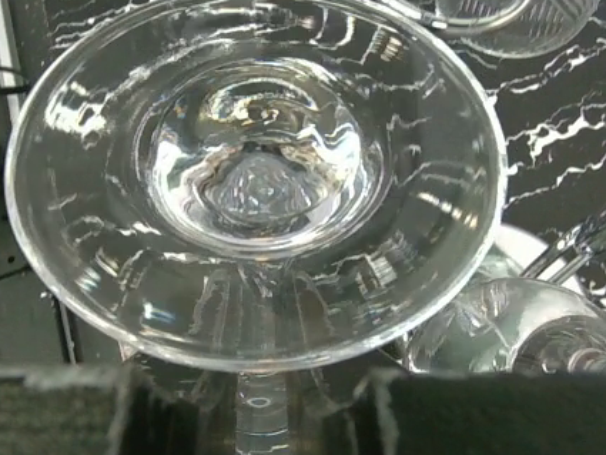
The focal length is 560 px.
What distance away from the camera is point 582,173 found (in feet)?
1.573

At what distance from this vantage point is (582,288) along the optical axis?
0.441 metres

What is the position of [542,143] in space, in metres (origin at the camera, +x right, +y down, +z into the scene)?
(0.207, -0.073, 0.491)

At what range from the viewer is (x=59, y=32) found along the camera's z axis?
0.547 meters

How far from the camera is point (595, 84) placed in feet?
1.685

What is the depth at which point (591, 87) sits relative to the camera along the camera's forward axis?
512 millimetres

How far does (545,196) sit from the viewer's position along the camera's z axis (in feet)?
1.548

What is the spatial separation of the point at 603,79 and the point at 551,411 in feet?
1.857

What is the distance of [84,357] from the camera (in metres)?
0.430

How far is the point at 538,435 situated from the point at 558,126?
1.705 ft

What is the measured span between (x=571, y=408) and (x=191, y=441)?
3.4 centimetres

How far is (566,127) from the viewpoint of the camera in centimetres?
49.7

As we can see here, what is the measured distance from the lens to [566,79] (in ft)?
1.694

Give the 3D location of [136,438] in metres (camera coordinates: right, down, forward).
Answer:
(-0.013, 0.016, 0.043)

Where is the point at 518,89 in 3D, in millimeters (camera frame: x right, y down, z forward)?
(195, -126, 513)
